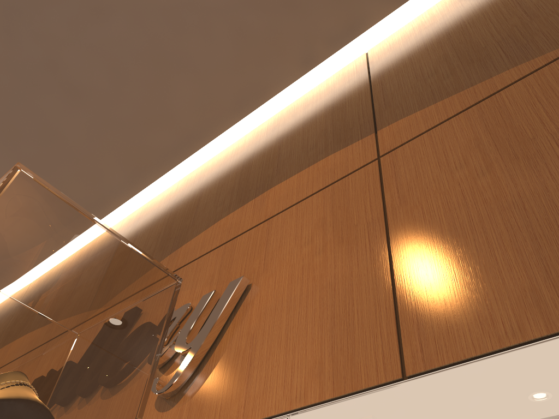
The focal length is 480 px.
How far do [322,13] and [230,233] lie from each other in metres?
0.95

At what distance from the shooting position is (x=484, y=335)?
92 centimetres

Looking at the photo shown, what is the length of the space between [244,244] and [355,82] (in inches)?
31.8

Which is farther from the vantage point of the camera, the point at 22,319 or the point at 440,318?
the point at 440,318

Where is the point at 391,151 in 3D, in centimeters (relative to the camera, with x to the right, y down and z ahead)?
(35, -18, 150)

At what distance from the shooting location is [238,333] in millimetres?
1446

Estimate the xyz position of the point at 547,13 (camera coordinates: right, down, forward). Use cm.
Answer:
(78, -57, 141)

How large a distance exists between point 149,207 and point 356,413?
198cm

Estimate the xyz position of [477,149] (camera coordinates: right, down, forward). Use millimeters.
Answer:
(513, -155, 1252)

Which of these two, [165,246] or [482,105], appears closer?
[482,105]

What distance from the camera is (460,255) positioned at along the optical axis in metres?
1.08

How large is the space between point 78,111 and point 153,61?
1.65 ft

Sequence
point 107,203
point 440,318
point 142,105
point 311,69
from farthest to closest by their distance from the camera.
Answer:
1. point 107,203
2. point 142,105
3. point 311,69
4. point 440,318

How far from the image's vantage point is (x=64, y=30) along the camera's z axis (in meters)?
2.08

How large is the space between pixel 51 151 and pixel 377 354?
214cm

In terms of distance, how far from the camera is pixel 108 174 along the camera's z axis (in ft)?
8.58

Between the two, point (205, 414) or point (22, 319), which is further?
point (205, 414)

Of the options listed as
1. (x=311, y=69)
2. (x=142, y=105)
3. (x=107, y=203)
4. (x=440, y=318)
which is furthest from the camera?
(x=107, y=203)

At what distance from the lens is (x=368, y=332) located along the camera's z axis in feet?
3.67

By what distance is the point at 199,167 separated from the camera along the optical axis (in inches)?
102

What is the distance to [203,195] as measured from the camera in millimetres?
2301

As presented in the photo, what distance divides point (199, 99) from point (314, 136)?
2.14 ft

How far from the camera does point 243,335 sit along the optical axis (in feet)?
4.67
